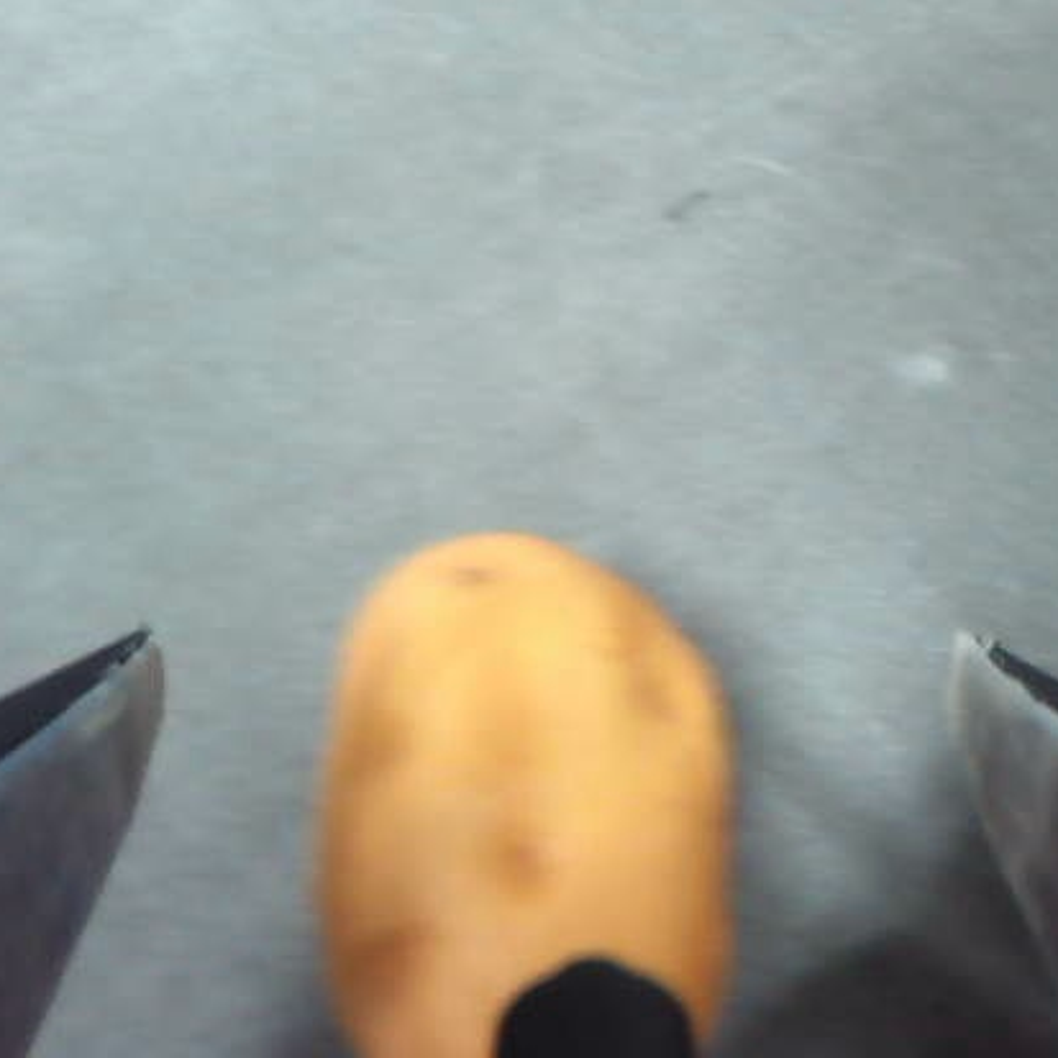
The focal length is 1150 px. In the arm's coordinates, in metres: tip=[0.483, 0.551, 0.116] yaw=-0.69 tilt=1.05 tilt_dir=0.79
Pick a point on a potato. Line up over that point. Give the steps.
Potato: pixel (521, 790)
Going straight down, the gripper lands at: (541, 761)
Gap right in the picture ≈ -0.002 m
Gap up in the picture ≈ -0.003 m
Picture right, in the arm's axes = (cos(yaw), sin(yaw)) = (cos(-0.69), sin(-0.69)) = (0.771, -0.637)
Picture up, in the arm's axes = (-sin(yaw), cos(yaw)) = (0.637, 0.771)
Move = gap right * picture right + gap up * picture up = -0.002 * (0.771, -0.637) + (-0.003) * (0.637, 0.771) = (-0.003, -0.001) m
Goal = tip + move = (0.483, 0.551) + (-0.003, -0.001) = (0.480, 0.550) m
Distance to move = sqrt((-0.003)^2 + (-0.001)^2) = 0.003 m
Lined up to begin with (within 0.02 m)? 0.003 < 0.02, so yes
